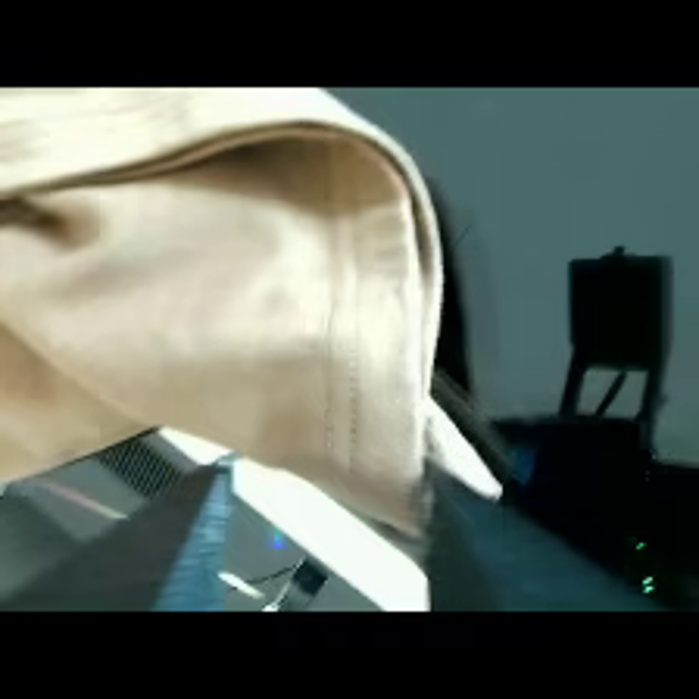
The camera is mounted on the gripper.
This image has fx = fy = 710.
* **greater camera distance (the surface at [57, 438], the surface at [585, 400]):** The surface at [57, 438]
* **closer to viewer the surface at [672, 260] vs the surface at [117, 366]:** The surface at [672, 260]
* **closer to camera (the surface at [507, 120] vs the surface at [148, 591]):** The surface at [148, 591]
